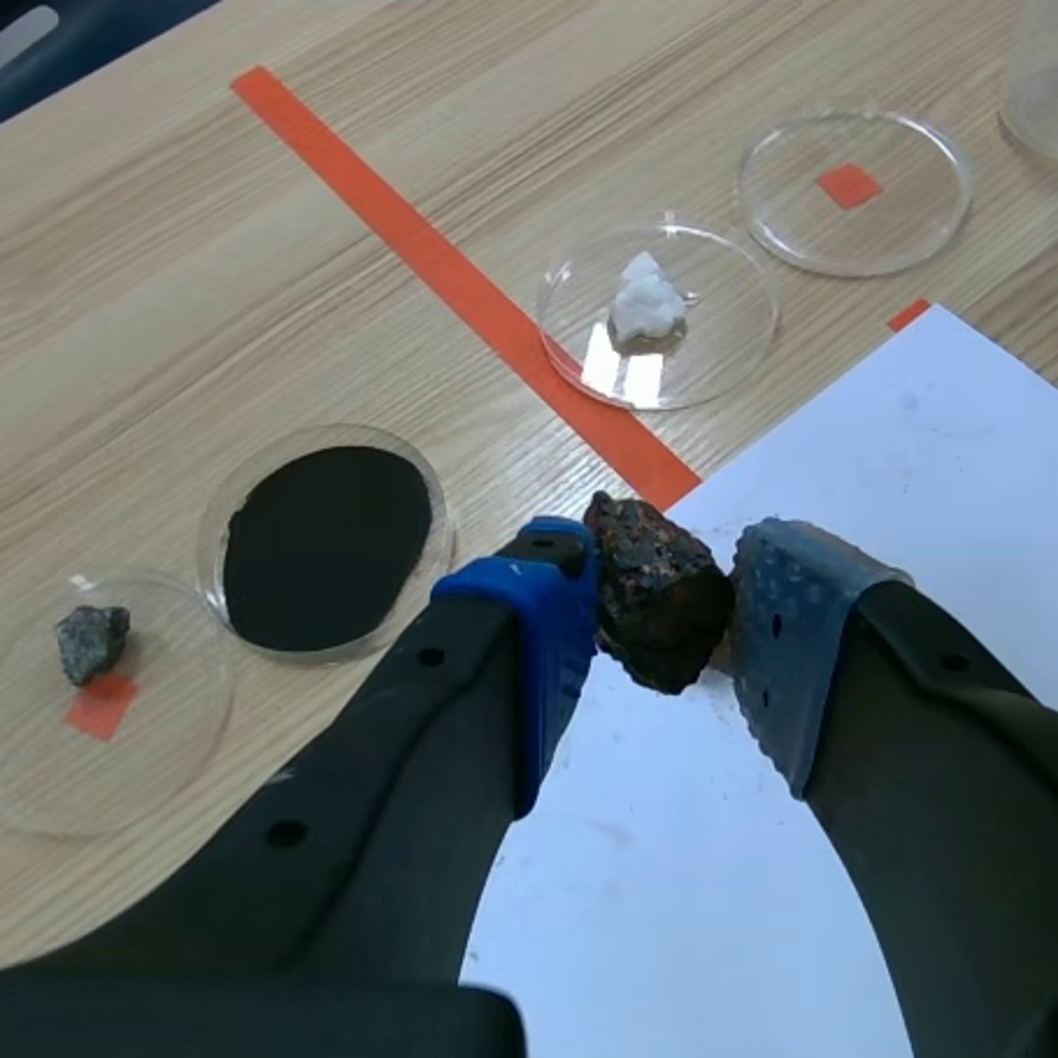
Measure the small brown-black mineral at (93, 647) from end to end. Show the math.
Physical size ≈ 2.4 cm
Edge pixels: (93, 608), (93, 680)
Size in pixels = 680 − 608 = 72 px
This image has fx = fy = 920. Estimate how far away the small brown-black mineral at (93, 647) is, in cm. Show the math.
Distance = focal length × physical size / size in pixels = 920 × 2.4 / 72 = 30.7 cm
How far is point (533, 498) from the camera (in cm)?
32.3
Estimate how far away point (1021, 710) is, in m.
0.091
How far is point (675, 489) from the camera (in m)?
0.319
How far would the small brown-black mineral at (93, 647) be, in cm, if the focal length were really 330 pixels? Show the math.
Distance = focal length × physical size / size in pixels = 330 × 2.4 / 72 = 11.0 cm
